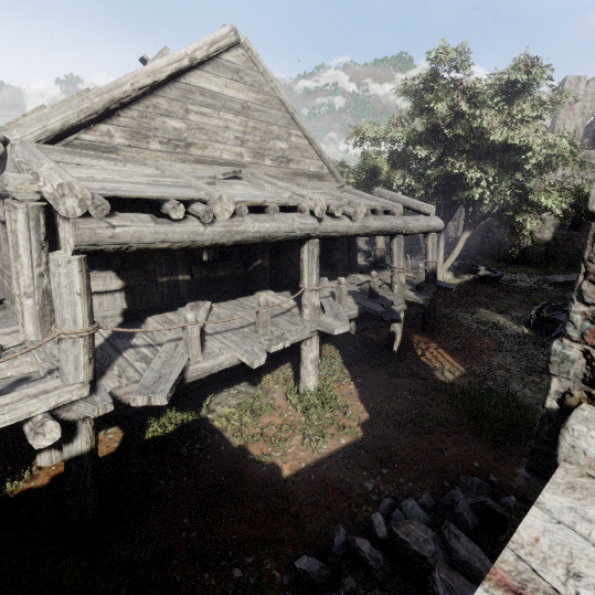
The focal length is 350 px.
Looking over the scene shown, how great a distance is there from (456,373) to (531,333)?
5.30 m

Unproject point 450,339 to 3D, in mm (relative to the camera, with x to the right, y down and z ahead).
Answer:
(5485, 1476, 12444)

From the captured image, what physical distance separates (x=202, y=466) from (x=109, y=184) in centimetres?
500

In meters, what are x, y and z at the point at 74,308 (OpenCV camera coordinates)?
(-2.84, 0.13, 4.62)

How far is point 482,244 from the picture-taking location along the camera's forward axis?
29145 millimetres

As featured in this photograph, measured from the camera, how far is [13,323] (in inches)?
261

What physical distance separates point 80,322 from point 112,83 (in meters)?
4.73

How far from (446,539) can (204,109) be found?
29.3 ft

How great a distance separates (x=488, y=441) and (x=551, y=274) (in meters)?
22.0

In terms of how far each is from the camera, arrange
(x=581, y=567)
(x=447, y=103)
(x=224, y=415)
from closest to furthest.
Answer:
(x=581, y=567) < (x=224, y=415) < (x=447, y=103)

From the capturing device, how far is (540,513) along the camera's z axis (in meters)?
2.09

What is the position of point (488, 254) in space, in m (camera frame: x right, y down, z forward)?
(16.20, -3.67, 29.22)

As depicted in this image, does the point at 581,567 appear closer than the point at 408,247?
Yes

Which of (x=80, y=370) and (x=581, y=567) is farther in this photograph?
(x=80, y=370)

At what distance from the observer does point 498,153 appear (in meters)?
15.1

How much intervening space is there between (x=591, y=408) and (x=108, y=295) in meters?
7.39

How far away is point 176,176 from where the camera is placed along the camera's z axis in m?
6.61

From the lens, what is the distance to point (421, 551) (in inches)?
168

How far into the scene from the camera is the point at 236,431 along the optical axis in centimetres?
745

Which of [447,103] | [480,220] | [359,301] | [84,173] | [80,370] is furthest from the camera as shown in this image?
[480,220]

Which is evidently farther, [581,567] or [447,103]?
[447,103]

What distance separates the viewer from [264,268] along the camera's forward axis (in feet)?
29.9

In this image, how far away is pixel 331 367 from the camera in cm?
1028
